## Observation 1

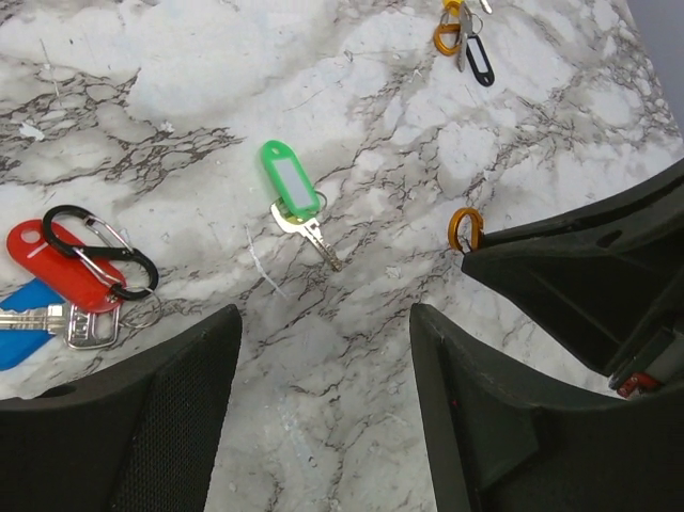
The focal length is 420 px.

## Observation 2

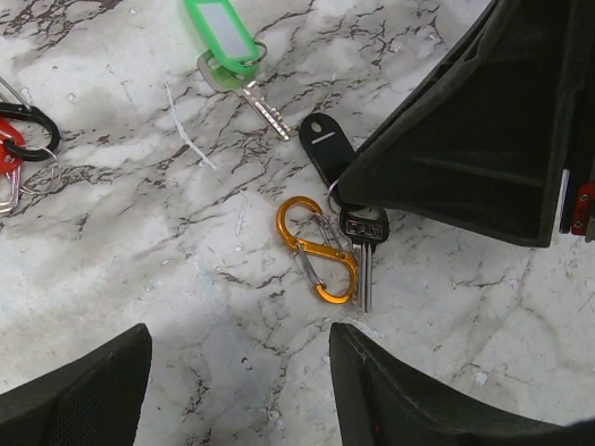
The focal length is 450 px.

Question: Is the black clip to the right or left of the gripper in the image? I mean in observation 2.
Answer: Left.

